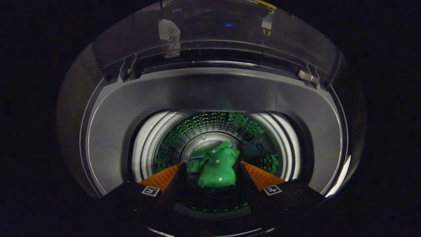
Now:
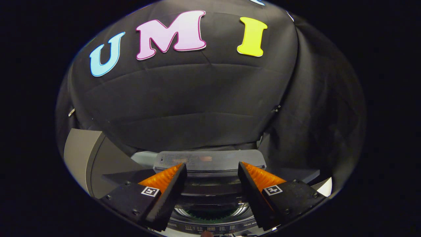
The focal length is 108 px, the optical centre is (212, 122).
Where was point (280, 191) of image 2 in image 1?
on the gripper
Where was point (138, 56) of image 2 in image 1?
out of view
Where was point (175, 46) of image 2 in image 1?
out of view
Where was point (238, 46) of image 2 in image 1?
out of view
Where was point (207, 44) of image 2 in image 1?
out of view
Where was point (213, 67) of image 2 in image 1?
out of view
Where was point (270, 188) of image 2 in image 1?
on the gripper
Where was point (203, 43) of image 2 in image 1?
out of view
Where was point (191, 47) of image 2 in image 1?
out of view
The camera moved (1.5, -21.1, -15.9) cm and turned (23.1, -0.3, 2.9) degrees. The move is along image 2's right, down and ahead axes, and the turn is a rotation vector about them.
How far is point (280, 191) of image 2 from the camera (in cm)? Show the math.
In image 1: it moves with the camera, so can't triangulate
Estimated depth ≈ 5.9 cm
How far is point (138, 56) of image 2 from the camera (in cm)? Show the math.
In image 1: out of view, so can't triangulate
Estimated depth ≈ 34.2 cm
